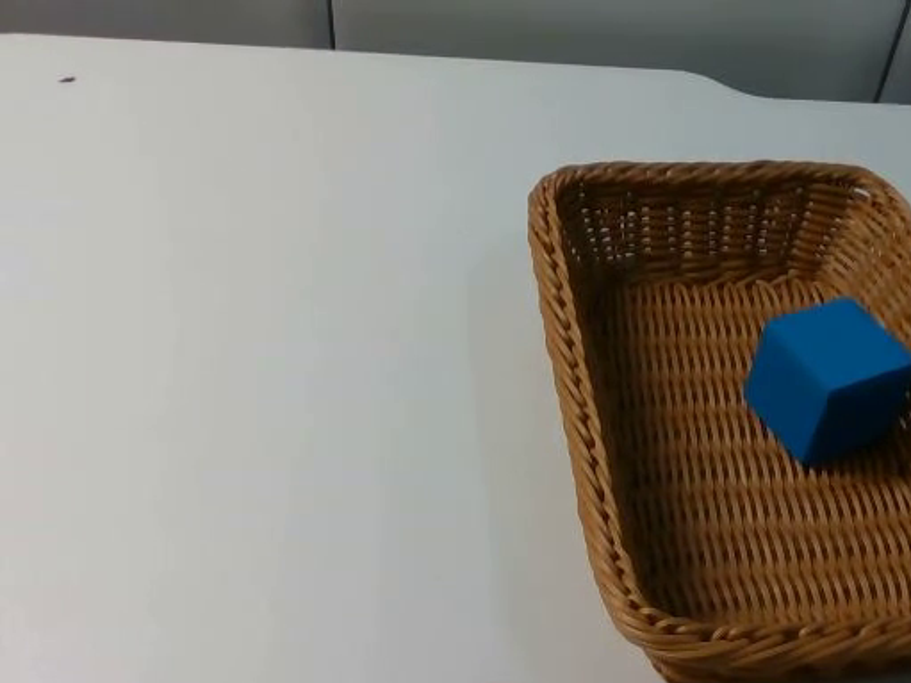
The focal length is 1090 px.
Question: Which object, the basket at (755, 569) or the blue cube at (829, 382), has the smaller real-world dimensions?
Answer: the blue cube

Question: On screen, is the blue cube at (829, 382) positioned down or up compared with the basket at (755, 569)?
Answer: up

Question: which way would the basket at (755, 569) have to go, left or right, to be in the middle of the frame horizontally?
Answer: left

